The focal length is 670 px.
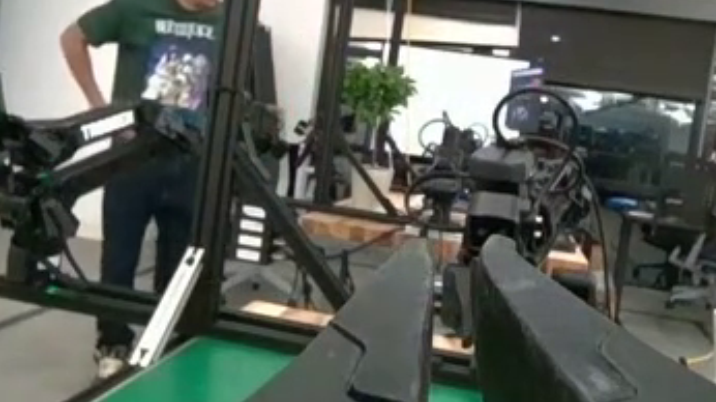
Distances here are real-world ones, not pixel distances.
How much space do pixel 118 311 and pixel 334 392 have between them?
2.845 feet

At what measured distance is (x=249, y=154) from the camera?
843 mm

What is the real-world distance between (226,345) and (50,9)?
3921mm

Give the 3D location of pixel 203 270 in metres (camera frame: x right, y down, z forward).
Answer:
(-0.192, 0.086, 0.866)

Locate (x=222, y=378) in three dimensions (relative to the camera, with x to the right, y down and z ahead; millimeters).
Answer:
(-142, 186, 733)

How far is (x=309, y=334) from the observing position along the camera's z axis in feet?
2.823

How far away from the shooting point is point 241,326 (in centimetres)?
87.8

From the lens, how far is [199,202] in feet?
2.833

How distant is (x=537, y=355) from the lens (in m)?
0.069

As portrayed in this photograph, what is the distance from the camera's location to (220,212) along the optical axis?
855mm

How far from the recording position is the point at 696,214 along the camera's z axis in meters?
4.273

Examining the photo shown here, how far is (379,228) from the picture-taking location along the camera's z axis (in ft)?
6.089

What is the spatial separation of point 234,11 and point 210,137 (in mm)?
157

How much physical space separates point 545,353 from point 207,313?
0.835 metres

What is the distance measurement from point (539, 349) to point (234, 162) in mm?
799

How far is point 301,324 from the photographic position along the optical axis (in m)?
0.877

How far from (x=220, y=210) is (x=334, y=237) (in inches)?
38.24

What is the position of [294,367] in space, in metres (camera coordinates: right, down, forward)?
(-0.006, 0.016, 0.067)
